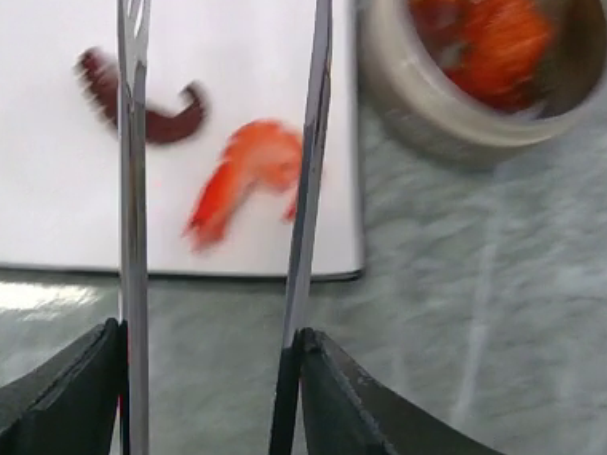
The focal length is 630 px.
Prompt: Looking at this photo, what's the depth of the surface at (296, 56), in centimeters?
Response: The depth is 31.3 cm.

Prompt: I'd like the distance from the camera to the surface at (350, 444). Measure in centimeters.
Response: Its depth is about 8.5 cm.

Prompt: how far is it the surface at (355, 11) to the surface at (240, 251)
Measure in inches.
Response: About 5.4 in.

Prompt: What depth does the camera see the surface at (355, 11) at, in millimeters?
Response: Estimated at 325 mm.

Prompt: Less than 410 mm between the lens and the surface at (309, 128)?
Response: yes

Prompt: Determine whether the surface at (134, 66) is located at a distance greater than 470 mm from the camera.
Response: no

